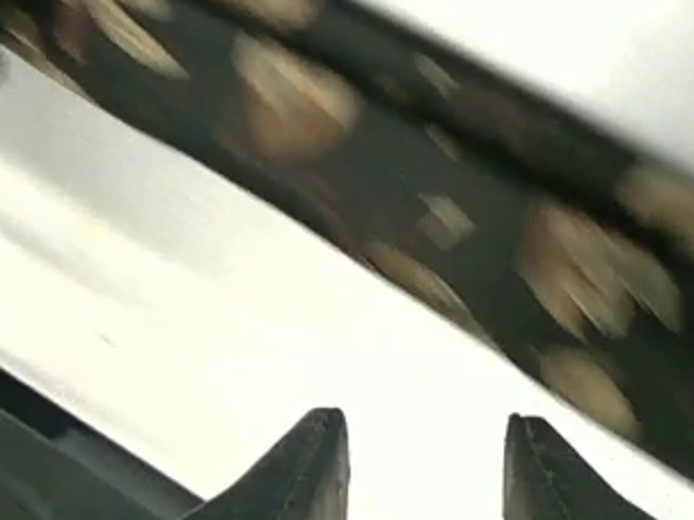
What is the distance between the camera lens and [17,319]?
316 millimetres

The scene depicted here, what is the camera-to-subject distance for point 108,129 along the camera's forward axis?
232 millimetres

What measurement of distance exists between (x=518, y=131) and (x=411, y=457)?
0.116 meters

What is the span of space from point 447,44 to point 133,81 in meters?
0.064

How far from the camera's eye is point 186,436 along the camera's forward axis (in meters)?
0.307

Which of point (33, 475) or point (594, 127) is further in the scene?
point (33, 475)

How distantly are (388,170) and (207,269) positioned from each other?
0.289 ft

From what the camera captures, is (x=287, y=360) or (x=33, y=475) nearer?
(x=287, y=360)

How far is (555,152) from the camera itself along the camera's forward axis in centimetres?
16.0

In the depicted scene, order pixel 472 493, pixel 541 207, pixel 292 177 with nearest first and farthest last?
pixel 541 207 < pixel 292 177 < pixel 472 493

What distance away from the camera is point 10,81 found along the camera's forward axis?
24.0 cm

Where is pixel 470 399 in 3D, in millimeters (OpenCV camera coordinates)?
(29, 32, 225)

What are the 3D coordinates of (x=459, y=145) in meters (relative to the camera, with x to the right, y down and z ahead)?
(0.019, -0.019, 0.163)

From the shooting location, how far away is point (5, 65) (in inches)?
9.32

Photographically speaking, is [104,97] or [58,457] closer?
[104,97]

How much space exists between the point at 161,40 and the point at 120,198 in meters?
0.070

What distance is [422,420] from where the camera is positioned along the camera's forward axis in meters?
0.240

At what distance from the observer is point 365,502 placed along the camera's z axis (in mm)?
277

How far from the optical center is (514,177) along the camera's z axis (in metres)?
0.160

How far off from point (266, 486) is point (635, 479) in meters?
0.127

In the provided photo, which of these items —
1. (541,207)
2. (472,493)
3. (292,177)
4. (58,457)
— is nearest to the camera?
(541,207)

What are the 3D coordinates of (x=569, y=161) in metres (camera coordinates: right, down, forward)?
(0.036, -0.016, 0.159)

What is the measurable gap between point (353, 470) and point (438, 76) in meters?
0.137
